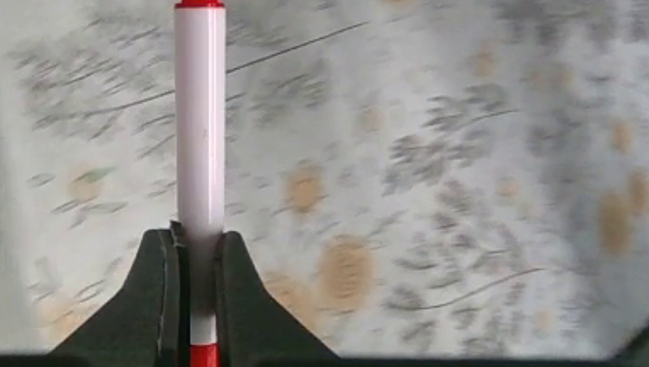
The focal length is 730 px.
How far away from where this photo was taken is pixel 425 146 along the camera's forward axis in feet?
1.08

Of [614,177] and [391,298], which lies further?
[614,177]

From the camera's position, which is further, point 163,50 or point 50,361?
point 163,50

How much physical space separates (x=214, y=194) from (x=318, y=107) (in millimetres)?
153

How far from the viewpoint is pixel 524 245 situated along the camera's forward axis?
1.243 feet

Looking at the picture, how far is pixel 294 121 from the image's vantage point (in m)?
0.28

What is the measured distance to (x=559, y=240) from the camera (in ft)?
1.32

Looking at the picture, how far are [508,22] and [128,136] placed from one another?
9.23 inches

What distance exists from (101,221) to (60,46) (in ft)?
0.18

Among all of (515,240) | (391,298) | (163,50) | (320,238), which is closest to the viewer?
(163,50)

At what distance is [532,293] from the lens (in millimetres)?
381

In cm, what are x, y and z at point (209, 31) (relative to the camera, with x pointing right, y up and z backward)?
(-2.1, 2.8, -13.2)

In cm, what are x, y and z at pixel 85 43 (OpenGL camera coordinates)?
(-7.4, 4.3, -21.6)

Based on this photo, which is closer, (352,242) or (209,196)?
(209,196)

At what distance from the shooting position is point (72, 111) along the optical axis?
0.21 meters

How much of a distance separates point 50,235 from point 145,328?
5.00 inches

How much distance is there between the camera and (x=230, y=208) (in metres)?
0.25

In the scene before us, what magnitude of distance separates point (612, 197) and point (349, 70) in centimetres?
22.1

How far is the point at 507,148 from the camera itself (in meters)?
0.38

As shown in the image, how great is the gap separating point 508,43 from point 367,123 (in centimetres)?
11.9

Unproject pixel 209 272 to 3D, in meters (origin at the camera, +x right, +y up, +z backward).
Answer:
(-0.018, -0.014, -0.115)

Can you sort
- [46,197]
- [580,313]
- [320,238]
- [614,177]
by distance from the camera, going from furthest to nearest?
[614,177] → [580,313] → [320,238] → [46,197]

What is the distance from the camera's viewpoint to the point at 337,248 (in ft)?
0.94
